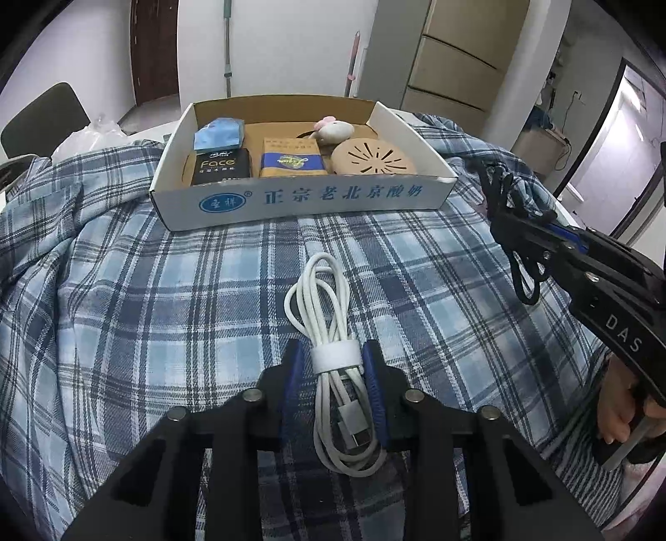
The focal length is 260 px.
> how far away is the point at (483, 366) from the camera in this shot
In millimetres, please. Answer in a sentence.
The point at (483, 366) appears at a camera distance of 140 mm.
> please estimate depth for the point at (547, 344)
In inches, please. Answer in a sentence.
Relative to the camera, the point at (547, 344) sits at a depth of 6.2 in.
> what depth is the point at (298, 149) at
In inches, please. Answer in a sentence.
Relative to the camera, the point at (298, 149) sits at a depth of 8.1 in.
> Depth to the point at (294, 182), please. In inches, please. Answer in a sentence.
In camera coordinates, the point at (294, 182) has a depth of 6.1 in.
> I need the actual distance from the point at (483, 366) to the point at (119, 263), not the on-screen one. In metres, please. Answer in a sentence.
The distance from the point at (483, 366) to the point at (119, 263) is 0.258 m.
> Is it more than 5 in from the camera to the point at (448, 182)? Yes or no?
Yes
